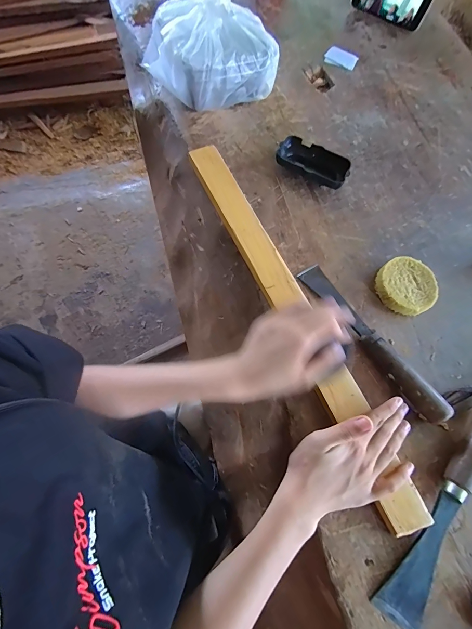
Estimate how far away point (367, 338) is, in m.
0.366
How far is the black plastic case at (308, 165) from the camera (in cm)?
47.6
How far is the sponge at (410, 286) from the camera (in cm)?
41.6
